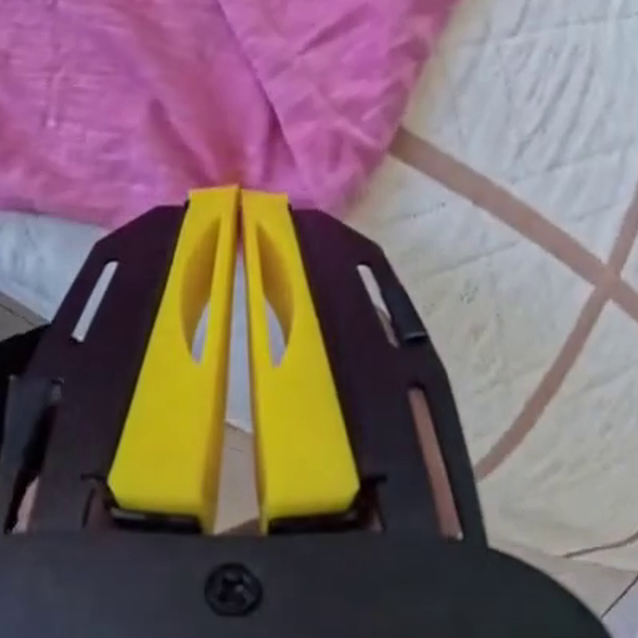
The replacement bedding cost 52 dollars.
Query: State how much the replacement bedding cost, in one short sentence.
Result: The replacement bedding cost 52 dollars.
Query: How far is the quilt near (579, 112) from me, looking through this camera in centimeters? No need to be exact. Return JSON.
Result: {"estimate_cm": 18}
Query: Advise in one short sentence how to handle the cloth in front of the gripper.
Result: Pinch a fold or edge of the cloth gently and lift it slowly so it doesn't snag.
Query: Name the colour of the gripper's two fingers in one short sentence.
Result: The gripper's two fingers are yellow.
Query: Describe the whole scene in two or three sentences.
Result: A gripper with two yellow fingers and black side plates reaches toward a piece of pink fabric. The fabric lies on a pale quilted cover with brownish crossing stripes. Some tiled floor seems to show near the lower edges of the cover.
Query: Is the point at (549, 530) more in the foreground than the point at (95, 224)? Return JSON.
Result: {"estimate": false}
